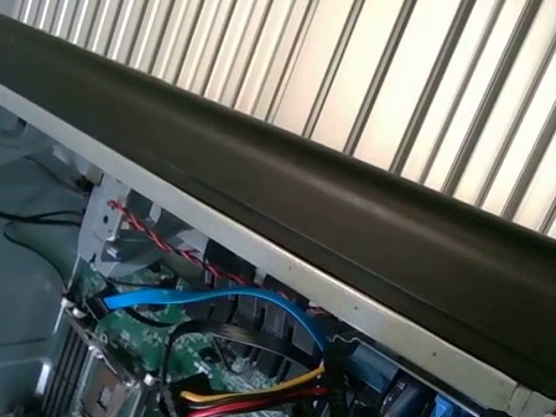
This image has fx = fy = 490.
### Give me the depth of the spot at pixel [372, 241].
~0.153 metres

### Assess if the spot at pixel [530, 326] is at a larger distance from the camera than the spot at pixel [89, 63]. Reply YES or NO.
NO

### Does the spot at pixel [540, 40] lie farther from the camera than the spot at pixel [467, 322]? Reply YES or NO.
YES

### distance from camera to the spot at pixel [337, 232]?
~0.160 metres

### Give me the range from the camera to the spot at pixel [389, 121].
~0.339 metres

